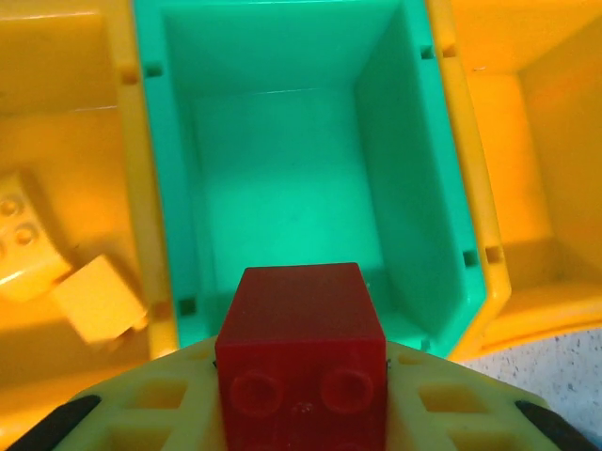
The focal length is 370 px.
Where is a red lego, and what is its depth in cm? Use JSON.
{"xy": [299, 345], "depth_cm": 6.3}
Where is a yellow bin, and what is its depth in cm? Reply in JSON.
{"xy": [521, 60], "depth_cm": 23.6}
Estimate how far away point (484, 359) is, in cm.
22.7
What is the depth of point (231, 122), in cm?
21.5
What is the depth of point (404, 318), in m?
0.199
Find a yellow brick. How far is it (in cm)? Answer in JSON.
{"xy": [95, 298], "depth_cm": 18.2}
